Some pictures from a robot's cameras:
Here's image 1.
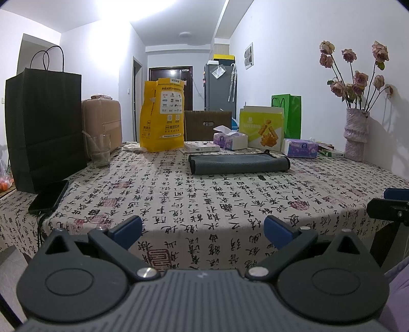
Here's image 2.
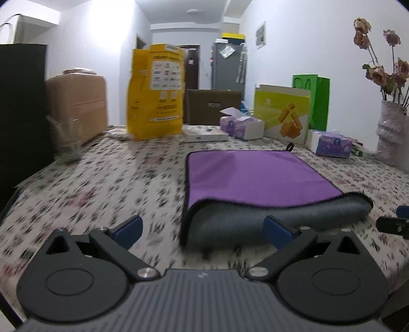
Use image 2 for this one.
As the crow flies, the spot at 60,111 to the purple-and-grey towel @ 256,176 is 52.3 cm.
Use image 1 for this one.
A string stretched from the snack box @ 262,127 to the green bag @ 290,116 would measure 15.9 cm.
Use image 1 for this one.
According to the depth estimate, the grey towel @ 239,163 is 51.5 cm from the camera.
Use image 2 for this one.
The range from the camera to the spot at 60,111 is 39.7 cm.
